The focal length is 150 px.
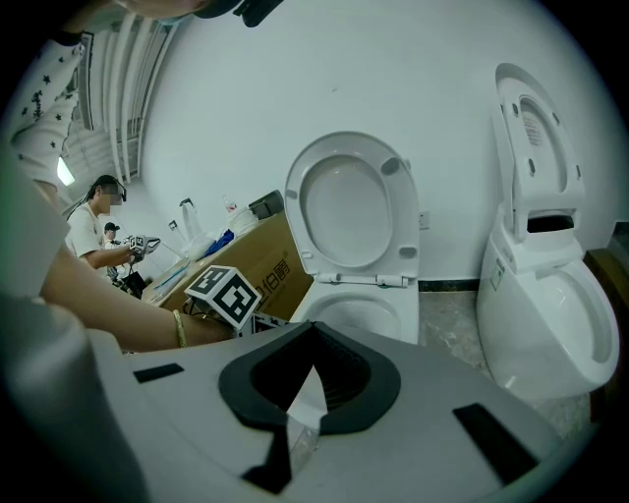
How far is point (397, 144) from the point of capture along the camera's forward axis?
0.438 metres

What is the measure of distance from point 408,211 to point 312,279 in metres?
0.674

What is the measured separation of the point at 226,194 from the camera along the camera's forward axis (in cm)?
94.2

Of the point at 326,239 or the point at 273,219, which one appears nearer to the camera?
the point at 326,239

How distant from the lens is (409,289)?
1.224 feet

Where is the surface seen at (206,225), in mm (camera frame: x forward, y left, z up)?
(1337, 1105, 254)

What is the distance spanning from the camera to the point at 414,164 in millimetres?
451

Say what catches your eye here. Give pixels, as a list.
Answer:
- person [95, 231]

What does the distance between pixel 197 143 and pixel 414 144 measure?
4.612ft

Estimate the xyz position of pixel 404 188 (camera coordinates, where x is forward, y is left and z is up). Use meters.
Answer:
(0.269, -0.191, 0.129)

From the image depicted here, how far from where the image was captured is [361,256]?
0.407 m

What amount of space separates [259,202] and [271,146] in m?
0.290

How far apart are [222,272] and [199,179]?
53.16 inches

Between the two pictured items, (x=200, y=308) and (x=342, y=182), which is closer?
(x=200, y=308)

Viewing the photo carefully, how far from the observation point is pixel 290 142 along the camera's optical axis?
1.939 ft

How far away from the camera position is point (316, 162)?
1.101 feet

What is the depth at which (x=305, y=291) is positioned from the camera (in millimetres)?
804

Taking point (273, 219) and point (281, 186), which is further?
point (281, 186)
